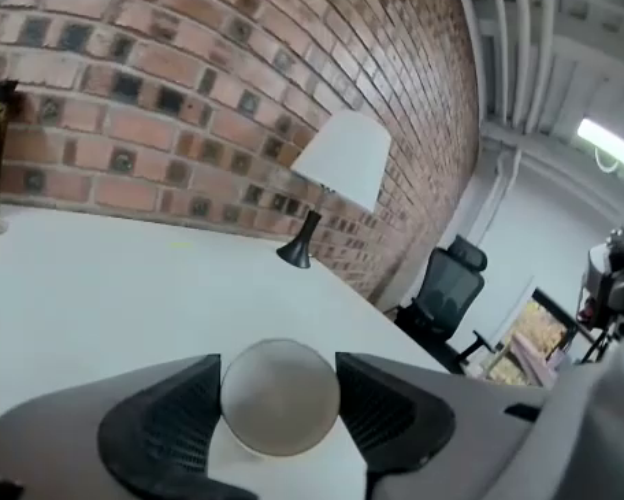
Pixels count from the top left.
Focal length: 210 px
the surface at x=419, y=181 depth (from camera) (cm)	117
depth diff the surface at x=439, y=311 - the surface at x=152, y=95 (cm)	121
camera proximity the surface at x=441, y=318 vs the surface at x=427, y=252	surface at x=441, y=318
farther one between the surface at x=352, y=81 and the surface at x=312, y=315	surface at x=352, y=81
spatial distance the surface at x=419, y=181 to the surface at x=439, y=311 (cm)	95
